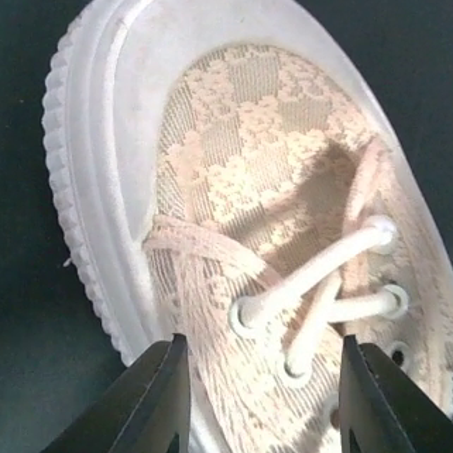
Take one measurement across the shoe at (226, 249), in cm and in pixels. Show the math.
True span: about 9.3 cm
Opposite edges: (95, 310), (408, 165)
Apparent span = sqrt((408 - 95)^2 + (310 - 165)^2) = 345 px
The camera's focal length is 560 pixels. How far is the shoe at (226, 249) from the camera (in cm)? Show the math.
Distance from the camera = focal length * true span / apparent span = 560 * 9.3 / 345 = 15.1 cm
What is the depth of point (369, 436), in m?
0.070
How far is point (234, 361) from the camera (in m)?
0.119
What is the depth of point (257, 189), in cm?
14.7
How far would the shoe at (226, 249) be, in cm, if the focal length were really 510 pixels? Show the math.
Distance from the camera = focal length * true span / apparent span = 510 * 9.3 / 345 = 13.7 cm
